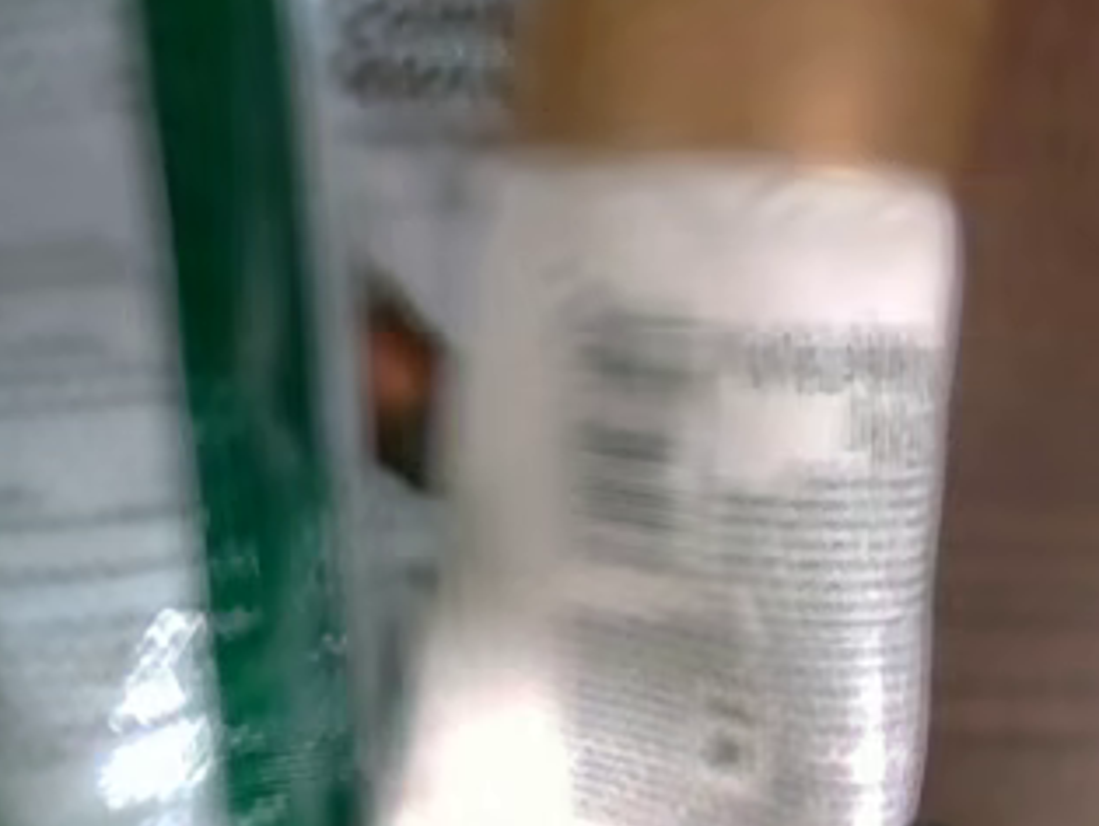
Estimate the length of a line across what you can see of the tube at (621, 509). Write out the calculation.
True size ≈ 6.1 cm
Edges: (452, 494), (933, 538)
Size in the image = √((933 - 452)² + (538 - 494)²) = 483 px
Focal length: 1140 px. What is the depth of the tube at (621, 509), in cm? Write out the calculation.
Depth = focal length × true size / size in the image = 1140 × 6.1 / 483 = 14.4 cm
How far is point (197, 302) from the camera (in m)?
0.15
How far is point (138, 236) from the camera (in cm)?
14.7
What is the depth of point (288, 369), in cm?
15.1
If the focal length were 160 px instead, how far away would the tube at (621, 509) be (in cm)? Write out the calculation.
Depth = focal length × true size / size in the image = 160 × 6.1 / 483 = 2.0 cm
